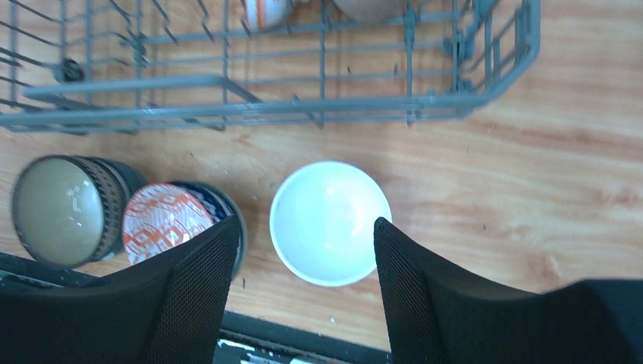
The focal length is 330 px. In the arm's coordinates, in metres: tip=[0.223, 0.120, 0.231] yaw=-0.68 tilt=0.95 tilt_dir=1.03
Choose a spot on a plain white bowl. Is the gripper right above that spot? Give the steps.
Plain white bowl: pixel (329, 202)
Where the gripper would land: (347, 211)
Error right in the picture ≈ -0.019 m
Error up in the picture ≈ 0.009 m
Picture right, in the arm's axes = (cos(yaw), sin(yaw)) = (cos(-0.68), sin(-0.68)) = (0.778, -0.629)
Picture up, in the arm's axes = (-sin(yaw), cos(yaw)) = (0.629, 0.778)
Move = error right * picture right + error up * picture up = -0.019 * (0.778, -0.629) + 0.009 * (0.629, 0.778) = (-0.009, 0.019) m
Goal = tip + move = (0.223, 0.120) + (-0.009, 0.019) = (0.214, 0.139) m
Length of the move = sqrt((-0.009)^2 + 0.019^2) = 0.021 m
Lined up (within 0.02 m)? 0.021 >= 0.02, so no
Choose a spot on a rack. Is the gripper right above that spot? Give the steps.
Rack: pixel (141, 64)
Where the gripper would land: (347, 211)
Error right in the picture ≈ -0.243 m
Error up in the picture ≈ 0.171 m
Picture right, in the arm's axes = (cos(yaw), sin(yaw)) = (cos(-0.68), sin(-0.68)) = (0.778, -0.629)
Picture up, in the arm's axes = (-sin(yaw), cos(yaw)) = (0.629, 0.778)
Move = error right * picture right + error up * picture up = -0.243 * (0.778, -0.629) + 0.171 * (0.629, 0.778) = (-0.081, 0.286) m
Goal = tip + move = (0.223, 0.120) + (-0.081, 0.286) = (0.142, 0.406) m
Length of the move = sqrt((-0.081)^2 + 0.286^2) = 0.297 m
Lined up (within 0.02 m)? 0.297 >= 0.02, so no
